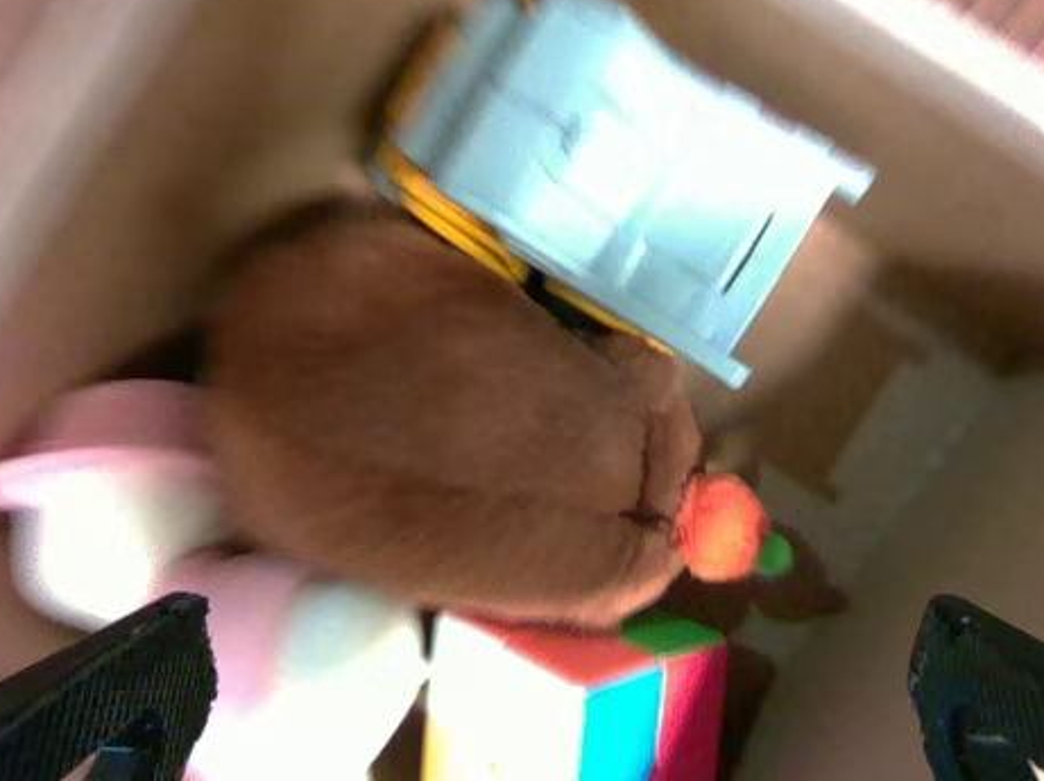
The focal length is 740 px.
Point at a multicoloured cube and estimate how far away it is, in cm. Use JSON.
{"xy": [562, 705], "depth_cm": 14.6}
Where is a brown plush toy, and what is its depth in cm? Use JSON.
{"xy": [458, 444], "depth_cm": 13.5}
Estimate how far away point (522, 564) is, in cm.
14.3
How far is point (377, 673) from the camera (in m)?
0.154
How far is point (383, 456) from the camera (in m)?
0.134
